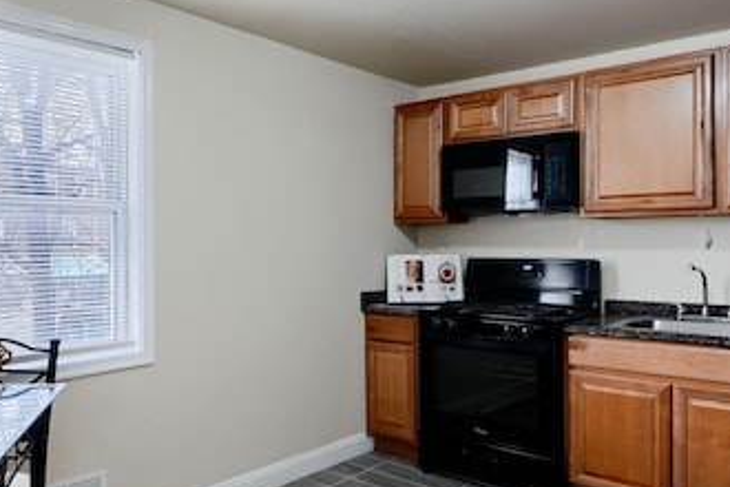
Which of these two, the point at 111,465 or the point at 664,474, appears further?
the point at 664,474

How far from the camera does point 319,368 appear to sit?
3.77 m

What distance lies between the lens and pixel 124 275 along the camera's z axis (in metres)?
2.74

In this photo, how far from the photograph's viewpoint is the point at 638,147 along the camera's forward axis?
3527 millimetres

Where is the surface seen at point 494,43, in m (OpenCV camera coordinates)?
(0.65, -1.06, 3.61)

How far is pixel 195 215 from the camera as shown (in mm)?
3008

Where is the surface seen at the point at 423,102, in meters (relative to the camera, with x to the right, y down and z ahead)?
(0.34, -0.88, 4.22)

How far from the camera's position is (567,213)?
4.02m

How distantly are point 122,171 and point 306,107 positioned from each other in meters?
1.27

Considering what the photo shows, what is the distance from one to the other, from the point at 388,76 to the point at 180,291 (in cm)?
209

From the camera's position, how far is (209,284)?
3082 mm

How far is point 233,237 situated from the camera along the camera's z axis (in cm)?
321

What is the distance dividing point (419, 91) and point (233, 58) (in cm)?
173

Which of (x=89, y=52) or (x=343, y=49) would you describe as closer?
(x=89, y=52)

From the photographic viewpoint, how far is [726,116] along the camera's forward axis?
3.31 metres

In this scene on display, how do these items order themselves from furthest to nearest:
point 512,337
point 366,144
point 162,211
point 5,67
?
1. point 366,144
2. point 512,337
3. point 162,211
4. point 5,67

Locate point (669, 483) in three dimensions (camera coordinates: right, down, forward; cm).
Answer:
(132, 107, 314)

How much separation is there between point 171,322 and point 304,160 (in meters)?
1.24

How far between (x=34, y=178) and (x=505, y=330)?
2.39 metres

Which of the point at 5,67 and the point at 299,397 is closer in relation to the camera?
the point at 5,67

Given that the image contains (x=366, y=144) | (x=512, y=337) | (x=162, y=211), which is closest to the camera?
(x=162, y=211)

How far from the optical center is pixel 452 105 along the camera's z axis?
4.11 m

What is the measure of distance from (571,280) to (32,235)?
291 centimetres
